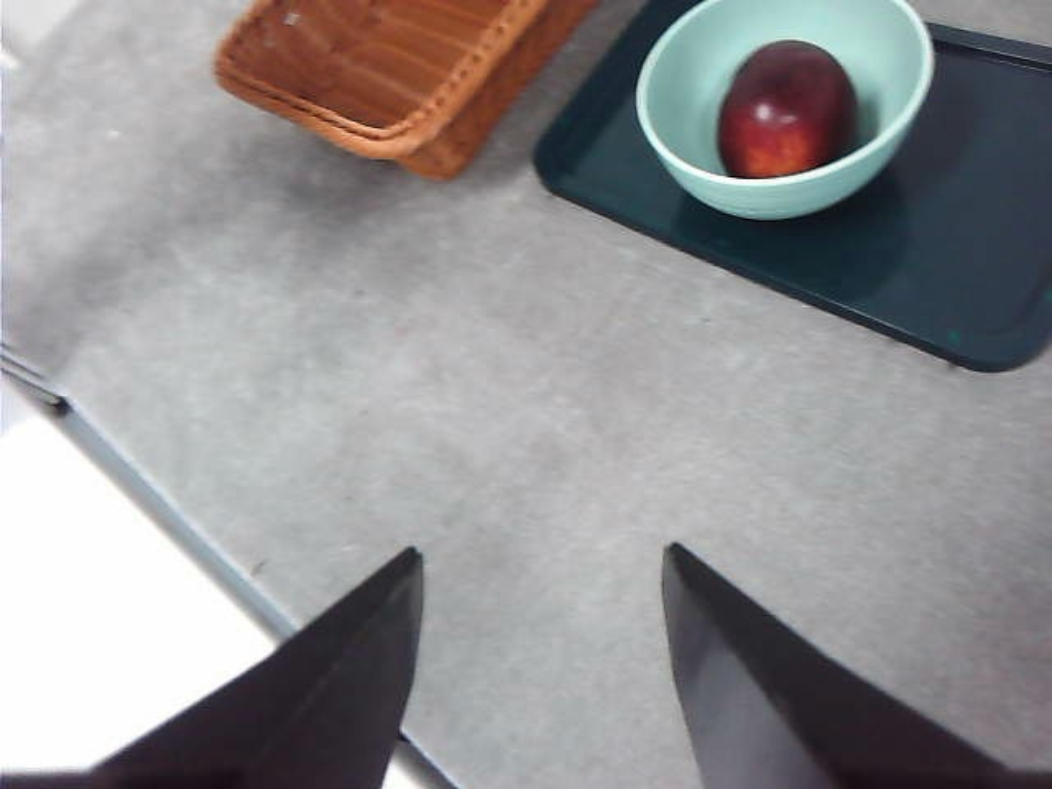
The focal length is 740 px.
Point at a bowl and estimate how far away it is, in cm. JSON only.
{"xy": [691, 127], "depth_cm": 36.5}
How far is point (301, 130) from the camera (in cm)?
49.9
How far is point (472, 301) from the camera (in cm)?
39.4
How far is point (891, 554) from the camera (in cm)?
28.2
